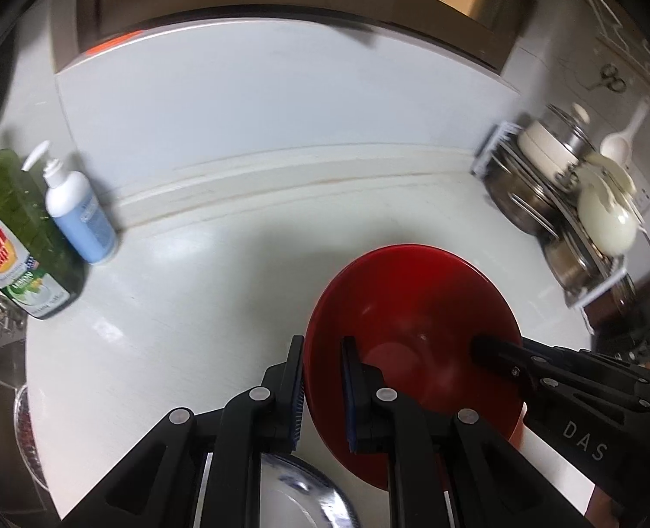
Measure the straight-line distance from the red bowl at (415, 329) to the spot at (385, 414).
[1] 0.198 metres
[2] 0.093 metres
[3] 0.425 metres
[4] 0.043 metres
[2]

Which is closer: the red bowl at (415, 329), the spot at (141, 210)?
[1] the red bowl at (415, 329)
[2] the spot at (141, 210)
[1]

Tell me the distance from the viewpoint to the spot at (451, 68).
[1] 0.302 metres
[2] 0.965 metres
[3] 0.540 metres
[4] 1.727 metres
[1]

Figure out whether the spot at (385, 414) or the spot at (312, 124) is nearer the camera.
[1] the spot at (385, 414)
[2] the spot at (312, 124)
[1]

